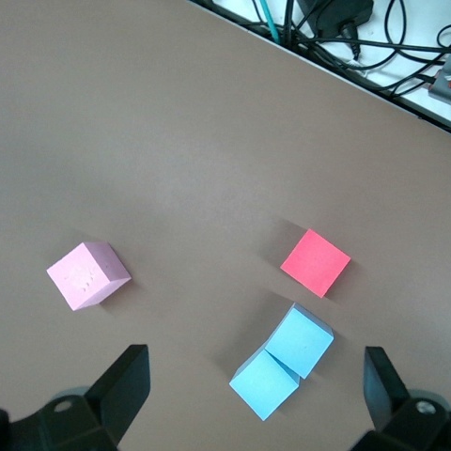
(1) If the light blue block at (300, 340) and the pink block at (91, 272) got mixed up and traded places, where would the light blue block at (300, 340) sit relative to the pink block at (91, 272) afterward, left or right?
Solution: left
(2) If the light blue block at (300, 340) is to end up where the pink block at (91, 272) is now, must it go right or left in the camera view?
Solution: left
(3) After a quarter turn clockwise of the image, which of the light blue block at (300, 340) or the pink block at (91, 272) lies closer to the left edge?
Solution: the light blue block
